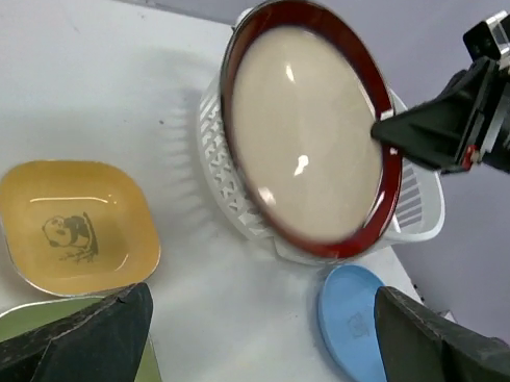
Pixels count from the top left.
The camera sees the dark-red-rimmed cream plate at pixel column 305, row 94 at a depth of 32 centimeters.
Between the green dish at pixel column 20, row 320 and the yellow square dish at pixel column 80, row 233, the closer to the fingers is the green dish.
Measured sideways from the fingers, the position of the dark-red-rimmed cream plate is 3 centimeters right.
